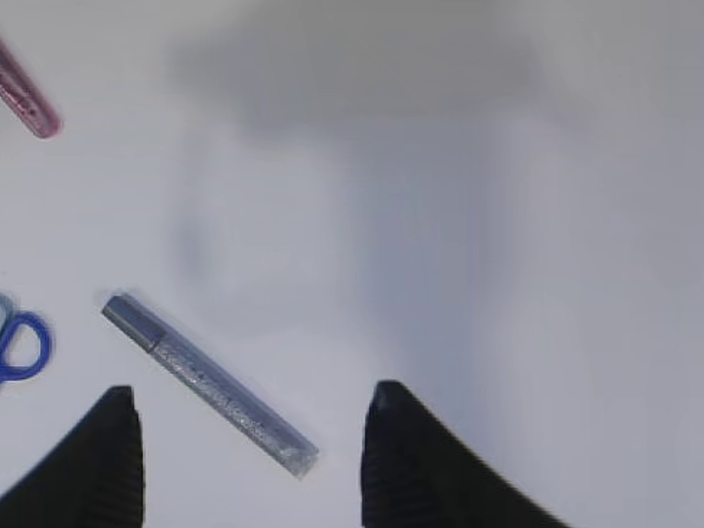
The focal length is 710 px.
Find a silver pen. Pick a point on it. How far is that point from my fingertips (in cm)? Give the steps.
Where the fingertips would meet: pixel (247, 404), depth ~ 12.1 cm
Silver pen: pixel (192, 368), depth ~ 35.1 cm
Forward = object depth - fingertip depth = 35.1 - 12.1 = 23.0 cm
Right of the fingertips ~ -3.0 cm
Down from the fingertips ~ 3.0 cm
Distance = sqrt(forward**2 + right**2 + down**2) = sqrt(23.0**2 + (-3.0)**2 + 3.0**2) = 23.4 cm
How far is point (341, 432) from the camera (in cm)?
35.3
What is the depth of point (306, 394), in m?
0.354
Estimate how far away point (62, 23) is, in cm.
36.0
